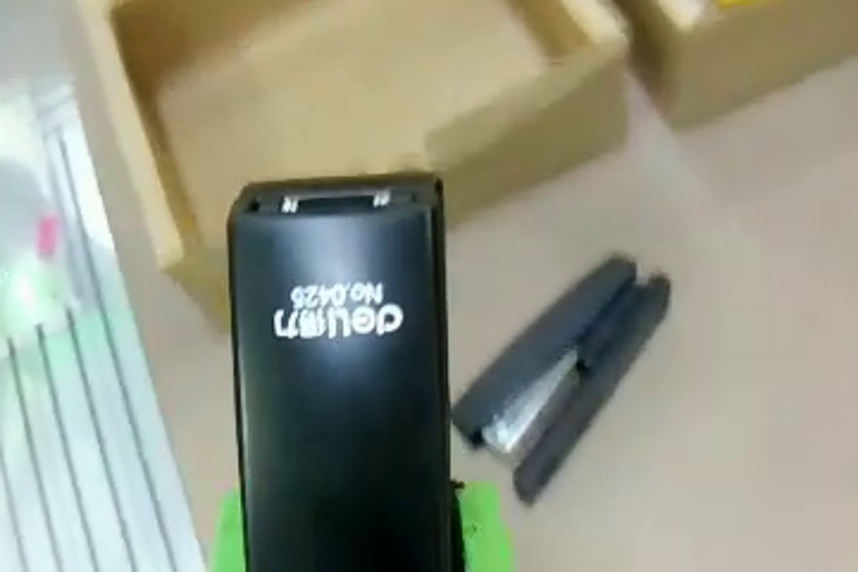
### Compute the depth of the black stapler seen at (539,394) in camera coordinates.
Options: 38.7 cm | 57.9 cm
38.7 cm

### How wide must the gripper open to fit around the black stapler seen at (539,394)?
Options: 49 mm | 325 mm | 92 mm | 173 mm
49 mm

